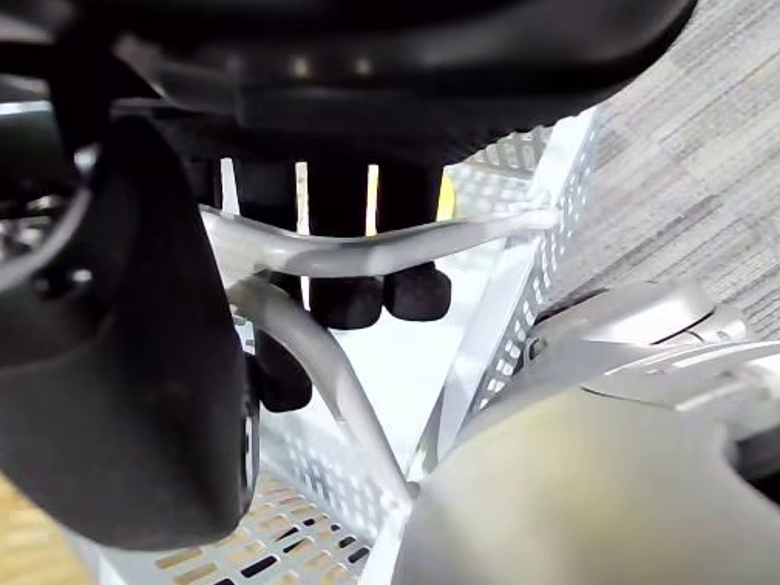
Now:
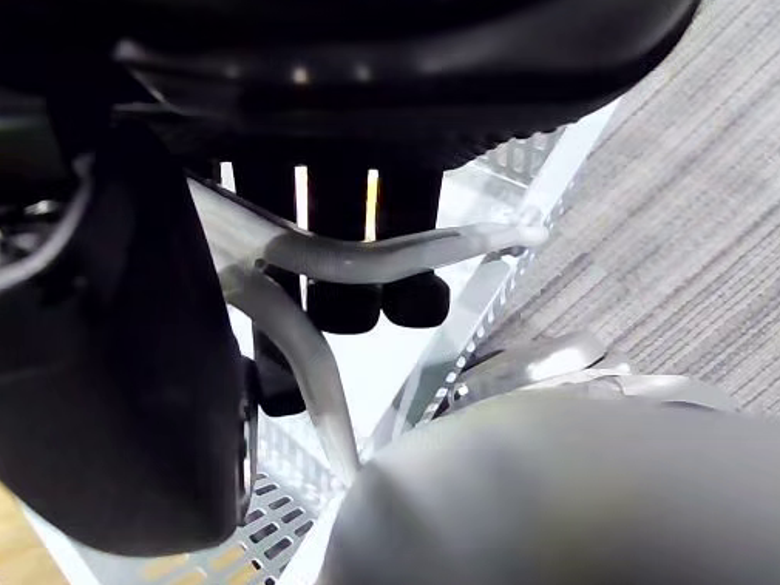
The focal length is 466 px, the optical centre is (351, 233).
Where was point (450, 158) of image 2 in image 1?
on the gripper
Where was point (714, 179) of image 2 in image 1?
out of view
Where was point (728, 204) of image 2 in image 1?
out of view
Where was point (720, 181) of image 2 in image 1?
out of view
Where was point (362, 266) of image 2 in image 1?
moved
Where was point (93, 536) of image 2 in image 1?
on the gripper
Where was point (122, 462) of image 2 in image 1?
on the gripper
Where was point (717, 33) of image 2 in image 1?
out of view
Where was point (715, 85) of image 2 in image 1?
out of view
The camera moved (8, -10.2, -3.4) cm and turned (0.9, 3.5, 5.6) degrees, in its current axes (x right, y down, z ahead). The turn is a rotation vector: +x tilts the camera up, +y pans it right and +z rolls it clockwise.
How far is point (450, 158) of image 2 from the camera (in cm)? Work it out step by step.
Same point in image 1: it moves with the camera, so can't triangulate
Estimated depth: about 8.2 cm
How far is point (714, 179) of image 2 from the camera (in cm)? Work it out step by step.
Same point in image 1: out of view, so can't triangulate
Estimated depth: about 56.7 cm
